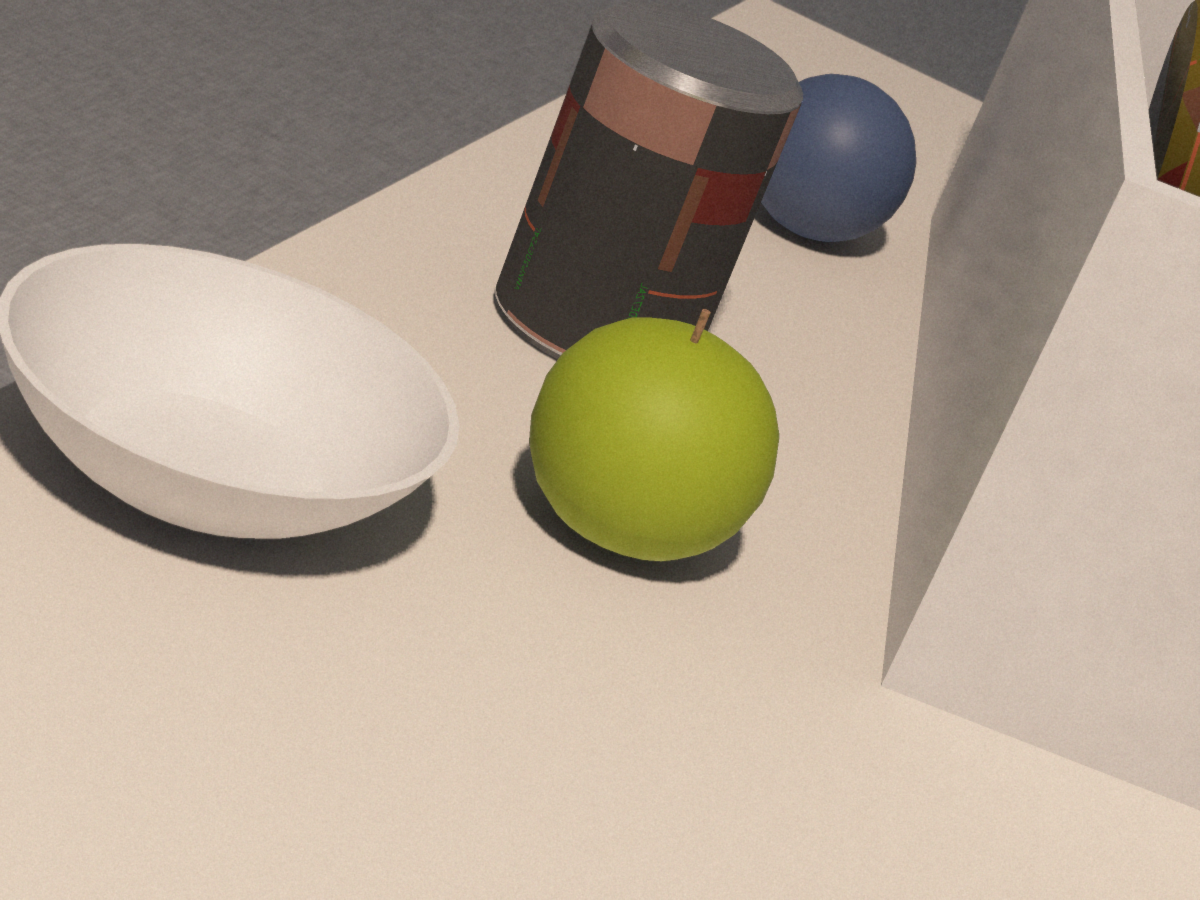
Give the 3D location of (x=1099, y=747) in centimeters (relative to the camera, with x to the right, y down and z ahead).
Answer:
(14.6, 8.7, 76.5)

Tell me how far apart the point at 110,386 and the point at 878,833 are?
0.827 feet

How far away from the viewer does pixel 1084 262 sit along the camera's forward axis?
703mm

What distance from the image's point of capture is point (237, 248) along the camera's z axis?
90.86 inches

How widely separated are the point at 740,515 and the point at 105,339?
0.626ft

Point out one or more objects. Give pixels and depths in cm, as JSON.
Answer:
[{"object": "can", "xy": [647, 175], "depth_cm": 84.2}]

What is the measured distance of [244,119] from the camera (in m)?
2.556

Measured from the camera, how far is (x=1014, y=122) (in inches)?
38.12

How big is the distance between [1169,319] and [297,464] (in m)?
0.249

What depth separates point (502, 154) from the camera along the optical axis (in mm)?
1019

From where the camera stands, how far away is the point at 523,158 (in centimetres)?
102.3

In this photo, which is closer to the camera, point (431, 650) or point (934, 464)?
point (431, 650)

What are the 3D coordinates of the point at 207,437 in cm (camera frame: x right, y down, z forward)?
(-11.3, -0.4, 74.9)

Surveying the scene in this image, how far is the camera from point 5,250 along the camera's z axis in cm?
215.7

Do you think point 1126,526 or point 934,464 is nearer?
point 1126,526

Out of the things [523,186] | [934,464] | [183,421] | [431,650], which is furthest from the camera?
[523,186]

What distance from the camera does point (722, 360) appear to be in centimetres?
75.8

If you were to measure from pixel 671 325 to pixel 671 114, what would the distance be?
0.313 ft
